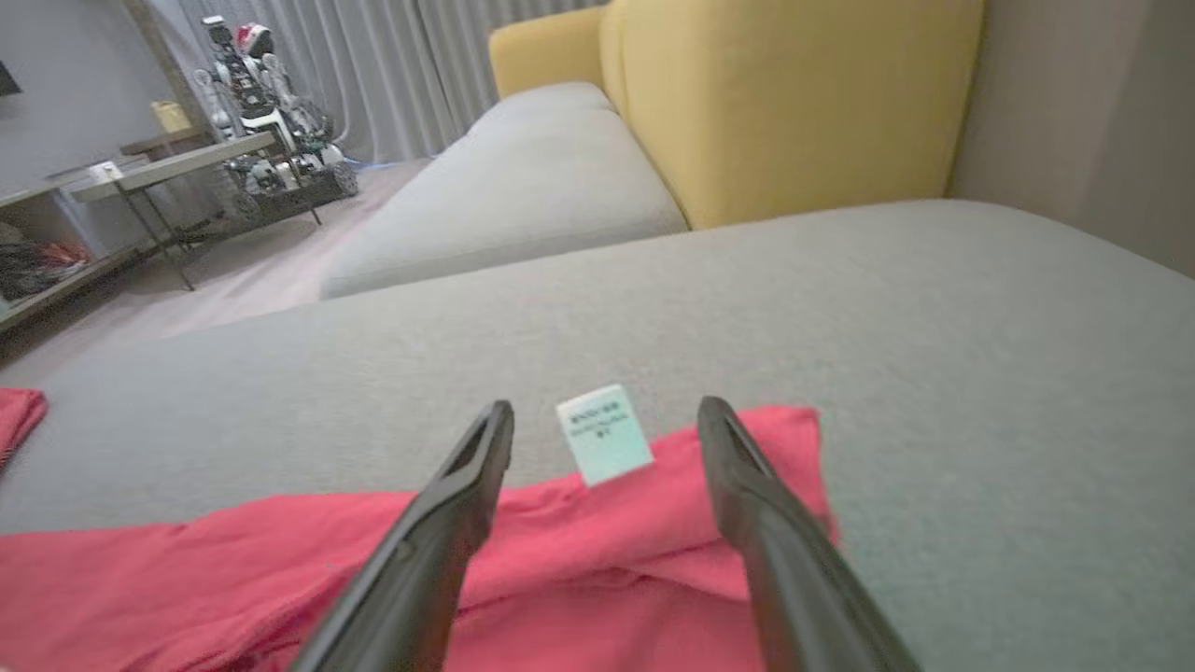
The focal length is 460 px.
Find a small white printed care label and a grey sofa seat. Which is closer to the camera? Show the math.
Small white printed care label: at (608, 441), depth ≈ 16.1 cm
Grey sofa seat: at (981, 339), depth ≈ 24.9 cm
Depths: 16.1 < 24.9
Closer to the camera: small white printed care label
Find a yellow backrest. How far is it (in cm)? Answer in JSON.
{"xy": [790, 99], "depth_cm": 49.6}
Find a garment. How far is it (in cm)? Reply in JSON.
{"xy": [603, 580], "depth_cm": 16.0}
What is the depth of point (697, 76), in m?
0.528
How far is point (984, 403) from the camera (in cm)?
21.5
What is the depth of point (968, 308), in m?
0.273
